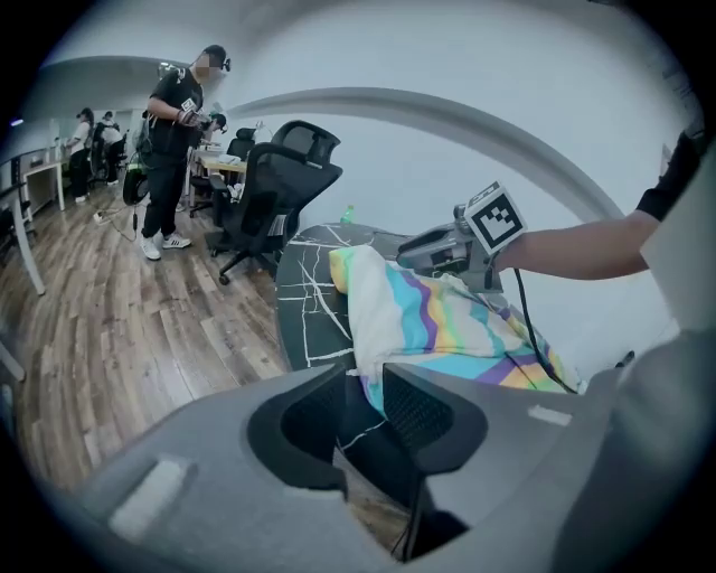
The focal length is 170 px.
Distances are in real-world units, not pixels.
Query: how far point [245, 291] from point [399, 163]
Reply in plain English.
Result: They're about 1324 mm apart.
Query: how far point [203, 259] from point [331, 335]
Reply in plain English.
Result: They're about 1573 mm apart.
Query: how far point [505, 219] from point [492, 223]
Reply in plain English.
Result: They're about 17 mm apart.
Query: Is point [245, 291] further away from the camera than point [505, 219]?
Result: yes
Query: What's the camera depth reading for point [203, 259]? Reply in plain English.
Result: About 1072 mm.
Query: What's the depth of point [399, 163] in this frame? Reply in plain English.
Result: Estimated at 936 mm.
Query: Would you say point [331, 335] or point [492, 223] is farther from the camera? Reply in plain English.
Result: Point [492, 223] is further.
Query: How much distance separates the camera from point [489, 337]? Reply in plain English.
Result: Close to 203 mm.
